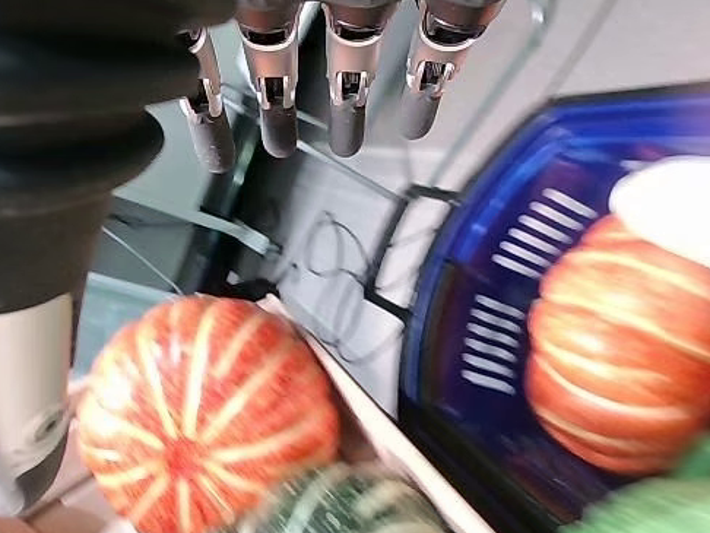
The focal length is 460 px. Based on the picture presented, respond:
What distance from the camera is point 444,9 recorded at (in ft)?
0.34

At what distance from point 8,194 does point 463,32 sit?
4.30 inches

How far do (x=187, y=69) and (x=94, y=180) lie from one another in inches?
0.80

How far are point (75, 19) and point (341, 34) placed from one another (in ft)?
0.35

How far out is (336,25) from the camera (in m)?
0.13

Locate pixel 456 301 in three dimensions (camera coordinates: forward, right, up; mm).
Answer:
(451, 97, -34)

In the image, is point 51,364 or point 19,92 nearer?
point 19,92

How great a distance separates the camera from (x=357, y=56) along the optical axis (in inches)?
5.78

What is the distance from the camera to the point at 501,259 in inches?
17.96

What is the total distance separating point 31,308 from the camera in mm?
57

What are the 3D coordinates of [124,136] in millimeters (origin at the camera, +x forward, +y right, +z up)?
(58, -30, 17)

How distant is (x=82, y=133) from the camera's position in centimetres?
5.2

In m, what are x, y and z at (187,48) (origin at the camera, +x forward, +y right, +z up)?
(0.062, -0.023, 0.030)

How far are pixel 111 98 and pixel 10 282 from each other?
0.084 feet

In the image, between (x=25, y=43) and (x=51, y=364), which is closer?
(x=25, y=43)

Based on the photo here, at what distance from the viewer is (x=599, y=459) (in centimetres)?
29.1

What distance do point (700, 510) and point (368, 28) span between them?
22.8 cm

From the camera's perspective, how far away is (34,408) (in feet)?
0.21

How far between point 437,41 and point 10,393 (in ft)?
0.40

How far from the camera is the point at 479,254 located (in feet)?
1.48
